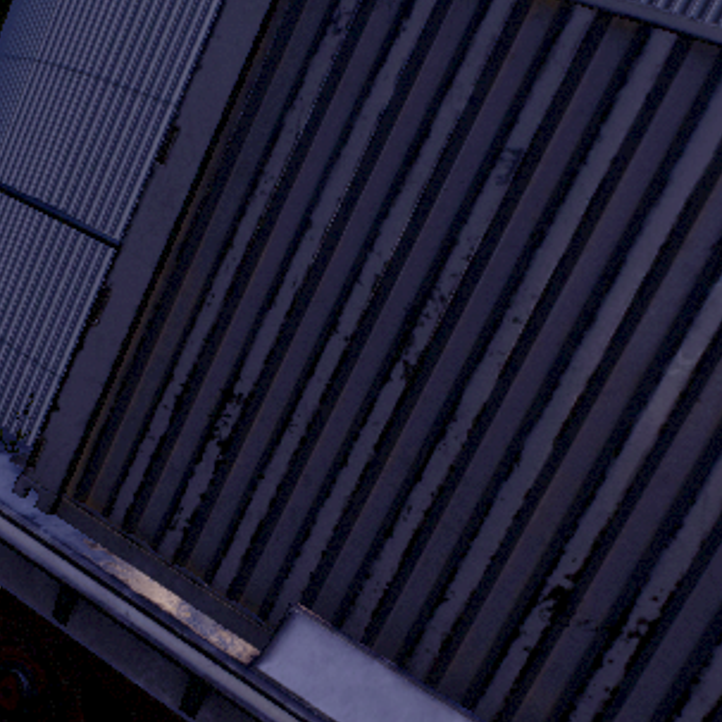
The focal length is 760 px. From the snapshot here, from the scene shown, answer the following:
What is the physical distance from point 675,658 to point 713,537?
0.42 m

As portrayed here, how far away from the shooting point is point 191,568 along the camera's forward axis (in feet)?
9.90

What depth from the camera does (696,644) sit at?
2436 mm

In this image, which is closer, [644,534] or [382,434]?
[644,534]

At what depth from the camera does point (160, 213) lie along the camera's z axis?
3.21 meters

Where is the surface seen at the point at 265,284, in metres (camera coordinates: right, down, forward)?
(-0.39, -0.28, 3.11)

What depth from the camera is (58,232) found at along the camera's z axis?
1004 cm

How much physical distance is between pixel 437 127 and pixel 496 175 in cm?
29

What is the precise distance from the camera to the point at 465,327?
2844 mm

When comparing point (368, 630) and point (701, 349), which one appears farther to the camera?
point (368, 630)

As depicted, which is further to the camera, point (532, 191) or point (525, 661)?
point (532, 191)

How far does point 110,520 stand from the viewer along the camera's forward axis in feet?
10.3

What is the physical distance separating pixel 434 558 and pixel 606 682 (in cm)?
71

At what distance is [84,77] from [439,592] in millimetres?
9665

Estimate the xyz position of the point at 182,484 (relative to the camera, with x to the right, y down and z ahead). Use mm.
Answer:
(-741, 524, 3071)

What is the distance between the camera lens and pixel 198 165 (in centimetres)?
319

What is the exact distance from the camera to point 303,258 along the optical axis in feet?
9.99

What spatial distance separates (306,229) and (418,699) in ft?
5.94

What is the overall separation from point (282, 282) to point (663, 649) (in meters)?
1.91

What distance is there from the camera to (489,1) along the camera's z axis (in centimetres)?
298

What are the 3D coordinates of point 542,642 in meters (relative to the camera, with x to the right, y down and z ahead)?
(0.63, 0.98, 2.55)
